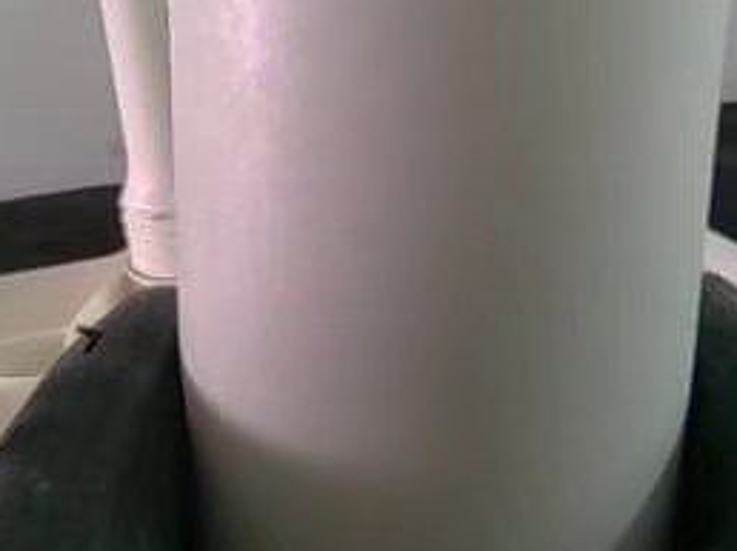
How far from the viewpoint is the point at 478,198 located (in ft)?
0.203

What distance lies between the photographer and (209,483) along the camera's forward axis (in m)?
0.073

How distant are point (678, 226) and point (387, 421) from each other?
2.0cm

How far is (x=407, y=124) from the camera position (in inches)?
2.41

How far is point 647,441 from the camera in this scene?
0.225 feet

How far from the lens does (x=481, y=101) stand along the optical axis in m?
0.061

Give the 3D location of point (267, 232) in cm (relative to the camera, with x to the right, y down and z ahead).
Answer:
(-0.6, -0.3, 6.6)

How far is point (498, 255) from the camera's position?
6.2cm

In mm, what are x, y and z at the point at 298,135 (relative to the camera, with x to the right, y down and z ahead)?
(-4, -8, 64)

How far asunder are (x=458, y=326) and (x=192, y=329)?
19 mm

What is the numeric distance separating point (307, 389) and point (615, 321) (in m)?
0.018

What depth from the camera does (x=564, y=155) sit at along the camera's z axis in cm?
6.2

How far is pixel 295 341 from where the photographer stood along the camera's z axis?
0.216ft

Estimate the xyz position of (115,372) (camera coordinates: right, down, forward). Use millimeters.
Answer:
(-16, 6, 73)

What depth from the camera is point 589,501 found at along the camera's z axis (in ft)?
0.221

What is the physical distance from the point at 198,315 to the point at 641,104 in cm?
2.9
